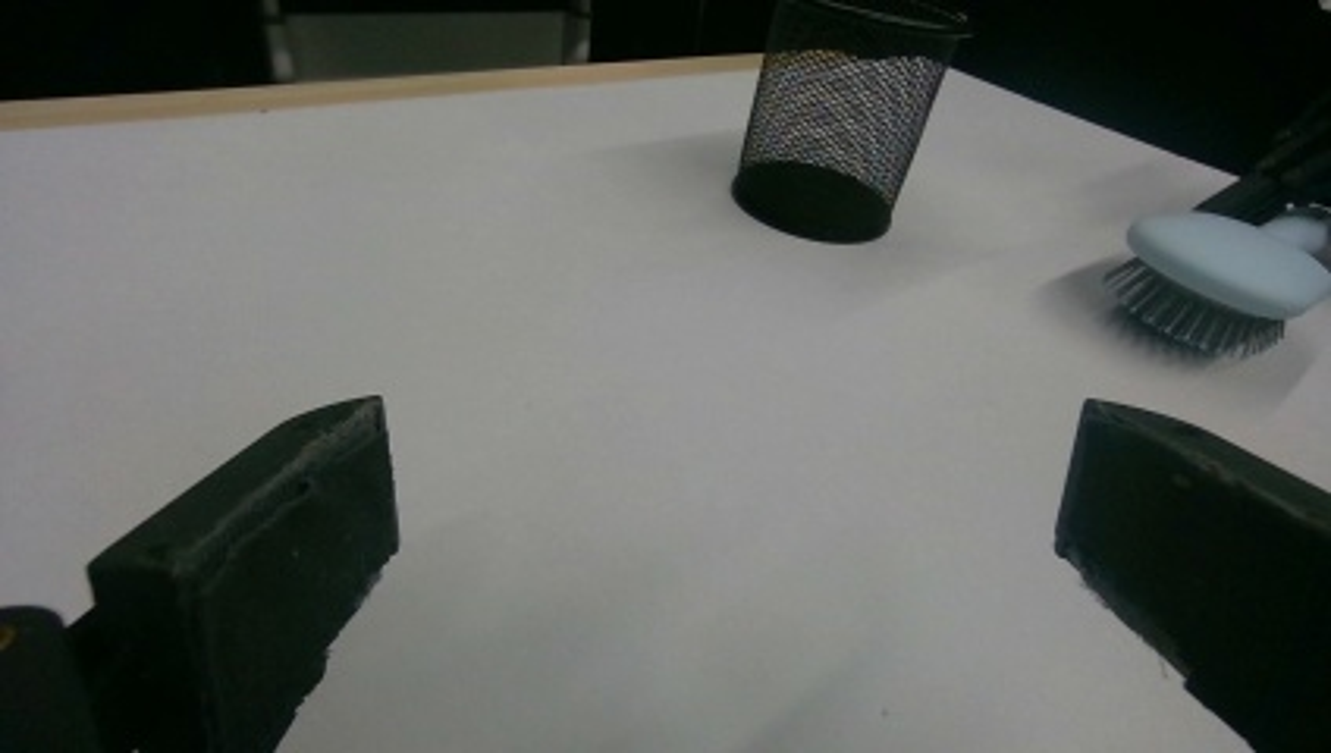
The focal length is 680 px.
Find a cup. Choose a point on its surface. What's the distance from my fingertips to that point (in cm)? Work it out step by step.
Where the fingertips would meet: pixel (723, 421), depth: about 11.4 cm
Cup: pixel (858, 54), depth: about 27.5 cm
Ahead = object depth - fingertip depth = 27.5 - 11.4 = 16.1 cm
Right of the fingertips: about 6.9 cm
Down from the fingertips: about -13.8 cm
Distance = sqrt(ahead^2 + right^2 + down^2) = sqrt(16.1^2 + 6.9^2 + (-13.8)^2) = 22.3 cm
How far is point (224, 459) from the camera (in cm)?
17.7
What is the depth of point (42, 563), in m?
0.15
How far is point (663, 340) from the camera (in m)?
0.25
